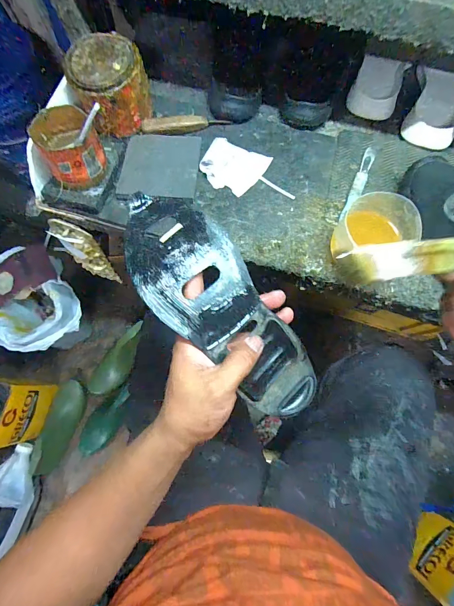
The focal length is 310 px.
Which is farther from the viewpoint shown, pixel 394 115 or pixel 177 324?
pixel 394 115

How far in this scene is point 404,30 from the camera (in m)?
0.35

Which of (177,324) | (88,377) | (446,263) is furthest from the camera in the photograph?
(88,377)

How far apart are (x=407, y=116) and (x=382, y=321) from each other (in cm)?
34.2

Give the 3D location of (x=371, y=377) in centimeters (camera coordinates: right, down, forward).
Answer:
(24.0, 12.5, 52.0)

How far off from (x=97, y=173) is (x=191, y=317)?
312 millimetres

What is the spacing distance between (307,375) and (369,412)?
0.22m

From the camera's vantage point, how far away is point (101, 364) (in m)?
1.01

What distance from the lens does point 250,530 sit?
0.34 metres

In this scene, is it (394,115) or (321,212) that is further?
(394,115)

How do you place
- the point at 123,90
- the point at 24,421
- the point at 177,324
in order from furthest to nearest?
the point at 24,421 > the point at 123,90 > the point at 177,324

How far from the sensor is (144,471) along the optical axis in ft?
0.89

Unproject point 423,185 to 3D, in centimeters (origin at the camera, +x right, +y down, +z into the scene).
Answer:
(26.9, -16.0, 42.7)

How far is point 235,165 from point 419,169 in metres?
0.27

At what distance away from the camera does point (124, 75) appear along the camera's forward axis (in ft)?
1.43

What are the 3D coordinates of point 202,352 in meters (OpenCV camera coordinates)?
(-0.022, 0.044, 0.272)

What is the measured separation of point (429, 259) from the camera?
0.20m

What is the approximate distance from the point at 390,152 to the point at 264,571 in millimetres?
571

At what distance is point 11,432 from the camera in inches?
31.47

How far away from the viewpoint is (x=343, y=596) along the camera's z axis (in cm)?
26.2

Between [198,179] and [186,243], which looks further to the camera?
[198,179]

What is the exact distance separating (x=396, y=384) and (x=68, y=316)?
2.541 feet

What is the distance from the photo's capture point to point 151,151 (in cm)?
48.2
